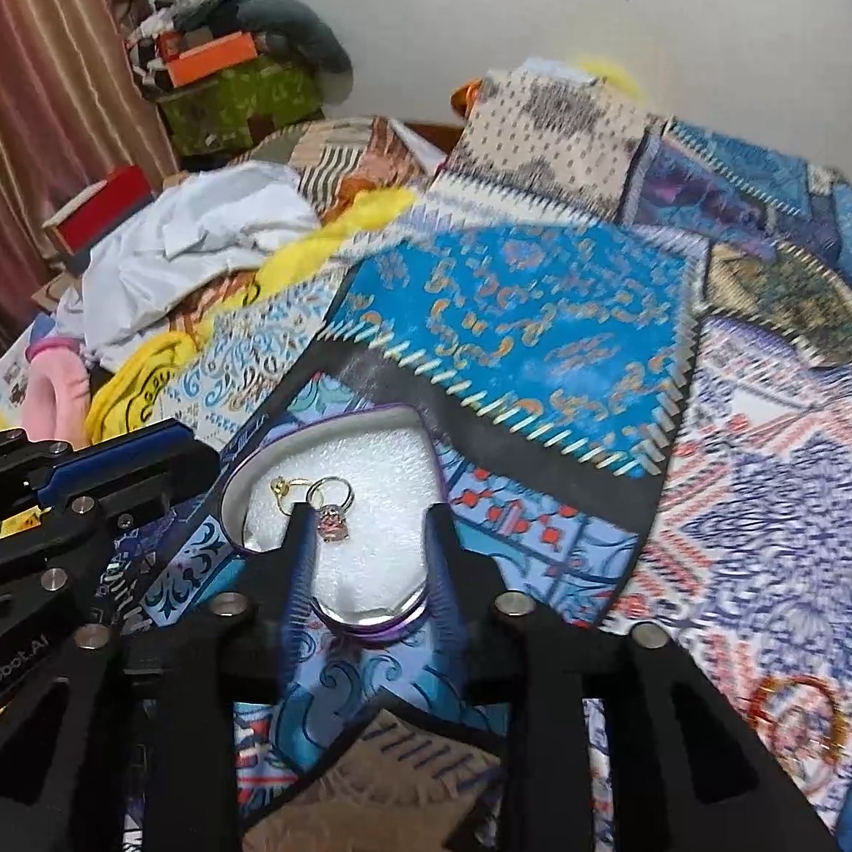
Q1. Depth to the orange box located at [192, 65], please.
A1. About 102.1 cm.

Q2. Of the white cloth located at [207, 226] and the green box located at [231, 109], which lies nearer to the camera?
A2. The white cloth.

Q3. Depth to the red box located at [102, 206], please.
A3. About 89.6 cm.

